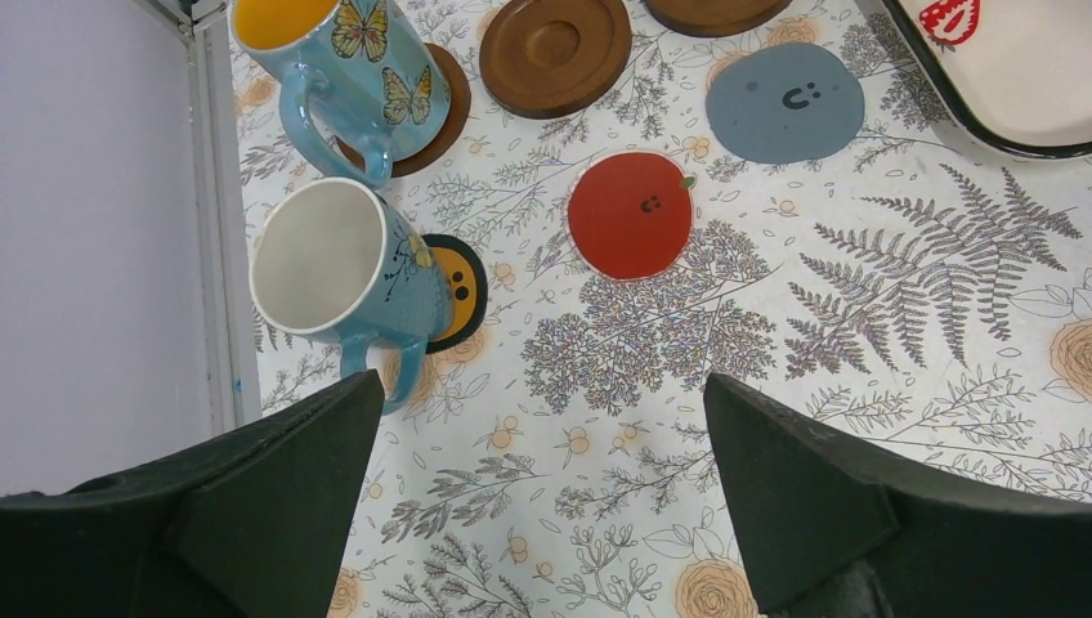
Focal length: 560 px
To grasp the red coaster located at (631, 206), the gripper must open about 8 centimeters.
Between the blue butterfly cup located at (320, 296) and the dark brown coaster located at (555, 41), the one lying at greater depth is the dark brown coaster.
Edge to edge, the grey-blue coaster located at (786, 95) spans 9 centimeters.
